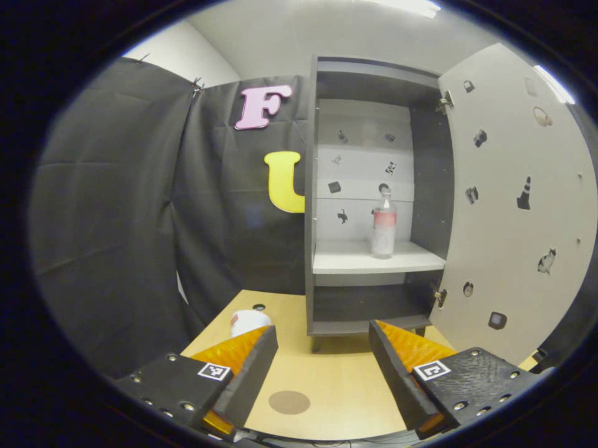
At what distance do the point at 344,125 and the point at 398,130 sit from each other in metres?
0.215

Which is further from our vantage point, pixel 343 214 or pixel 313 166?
pixel 343 214

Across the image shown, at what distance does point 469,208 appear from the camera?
31.1 cm

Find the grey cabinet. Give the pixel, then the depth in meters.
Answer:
[312,186], 0.400 meters

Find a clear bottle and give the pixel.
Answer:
(383, 227)

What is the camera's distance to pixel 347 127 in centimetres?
64.4

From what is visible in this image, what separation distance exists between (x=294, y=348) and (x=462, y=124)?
87.4 cm

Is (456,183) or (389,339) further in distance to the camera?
(456,183)

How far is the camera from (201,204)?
0.905 meters

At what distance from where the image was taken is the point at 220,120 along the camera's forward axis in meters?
0.871

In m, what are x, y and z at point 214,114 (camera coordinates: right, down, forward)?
(-0.487, -0.679, 0.873)

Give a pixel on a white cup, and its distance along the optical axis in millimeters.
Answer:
(247, 322), 541 millimeters

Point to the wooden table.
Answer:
(336, 386)

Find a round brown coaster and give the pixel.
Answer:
[289,402]

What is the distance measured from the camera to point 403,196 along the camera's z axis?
2.129ft

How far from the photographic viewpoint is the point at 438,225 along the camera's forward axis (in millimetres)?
468

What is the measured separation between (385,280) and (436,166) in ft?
1.706

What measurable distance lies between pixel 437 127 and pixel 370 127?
27.4cm

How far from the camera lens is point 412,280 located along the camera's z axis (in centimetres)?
61.1

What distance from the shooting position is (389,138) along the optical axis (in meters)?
0.626

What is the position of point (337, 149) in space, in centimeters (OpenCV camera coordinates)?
(13.4, -30.9, 66.2)

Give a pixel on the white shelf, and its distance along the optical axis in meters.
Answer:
(360, 258), 0.511 meters

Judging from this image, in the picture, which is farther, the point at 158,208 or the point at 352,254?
the point at 158,208
